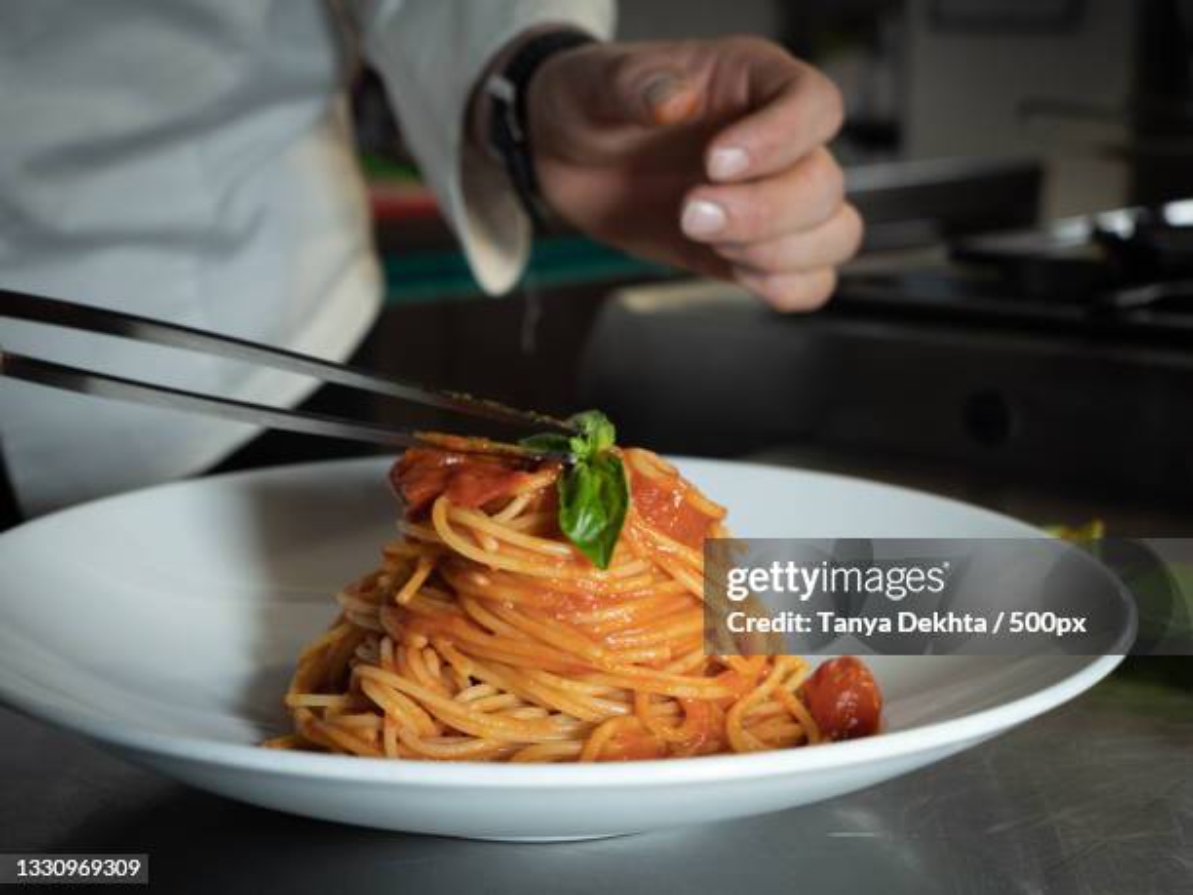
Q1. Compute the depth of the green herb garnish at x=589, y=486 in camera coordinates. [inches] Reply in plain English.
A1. Measured from the camera, the green herb garnish at x=589, y=486 is 21.7 in away.

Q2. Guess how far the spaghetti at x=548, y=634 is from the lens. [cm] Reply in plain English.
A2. The camera is separated from the spaghetti at x=548, y=634 by 56.2 cm.

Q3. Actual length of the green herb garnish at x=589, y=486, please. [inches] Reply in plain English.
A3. The true length of the green herb garnish at x=589, y=486, not its pixel size, is 1.4 in.

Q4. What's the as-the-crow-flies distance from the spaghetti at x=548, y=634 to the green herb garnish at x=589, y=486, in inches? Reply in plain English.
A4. The 3D distance between the spaghetti at x=548, y=634 and the green herb garnish at x=589, y=486 comes to 1.5 in.

